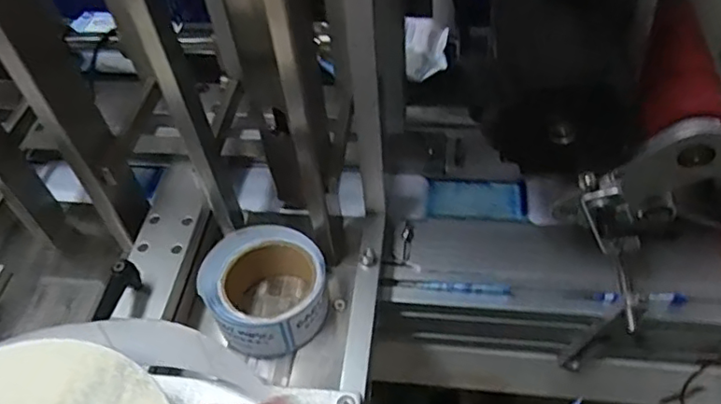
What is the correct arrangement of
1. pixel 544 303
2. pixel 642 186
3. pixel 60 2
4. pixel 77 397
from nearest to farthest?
pixel 77 397
pixel 642 186
pixel 544 303
pixel 60 2

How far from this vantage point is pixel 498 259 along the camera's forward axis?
1.847 ft

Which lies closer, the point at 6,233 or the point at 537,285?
the point at 537,285

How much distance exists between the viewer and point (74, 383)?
402 millimetres

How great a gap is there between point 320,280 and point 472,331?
0.556ft

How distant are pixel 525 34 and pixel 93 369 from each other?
38.0 centimetres

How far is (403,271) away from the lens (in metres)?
0.565

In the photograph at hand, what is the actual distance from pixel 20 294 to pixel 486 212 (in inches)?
18.09

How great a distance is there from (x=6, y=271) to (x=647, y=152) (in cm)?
57.8

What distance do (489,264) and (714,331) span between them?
0.655 feet

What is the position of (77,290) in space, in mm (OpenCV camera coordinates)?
(-275, 86, 579)

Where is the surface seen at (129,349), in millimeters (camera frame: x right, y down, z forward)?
(-168, 108, 434)

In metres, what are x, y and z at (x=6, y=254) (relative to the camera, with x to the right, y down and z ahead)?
(-0.353, 0.052, 0.594)

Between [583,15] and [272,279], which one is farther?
[272,279]

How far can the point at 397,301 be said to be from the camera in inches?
21.66

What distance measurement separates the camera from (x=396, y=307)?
560 millimetres

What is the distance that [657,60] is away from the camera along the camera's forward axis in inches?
16.81

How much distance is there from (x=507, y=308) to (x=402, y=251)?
0.111 m

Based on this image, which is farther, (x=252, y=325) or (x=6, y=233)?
(x=6, y=233)

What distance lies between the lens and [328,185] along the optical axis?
50.8 centimetres

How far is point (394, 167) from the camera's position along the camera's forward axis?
2.058ft

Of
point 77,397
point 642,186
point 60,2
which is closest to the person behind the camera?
point 77,397

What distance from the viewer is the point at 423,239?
22.94 inches
